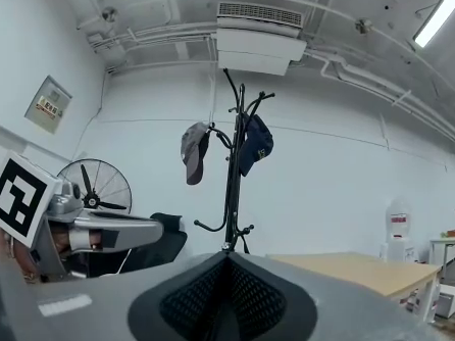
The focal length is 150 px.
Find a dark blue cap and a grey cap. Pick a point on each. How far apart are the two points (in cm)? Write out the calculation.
Dark blue cap: at (258, 145), depth ≈ 57.3 cm
Grey cap: at (197, 138), depth ≈ 60.7 cm
Offset in the image plane ≈ 24.3 cm
Depth offset = 60.7 − 57.3 = 3.4 cm
Straight-line distance = √(offset in the image plane² + depth offset²) = √(24.3² + 3.4²) = 24.5 cm
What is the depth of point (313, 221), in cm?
140.4
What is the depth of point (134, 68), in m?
1.87
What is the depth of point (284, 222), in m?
1.41
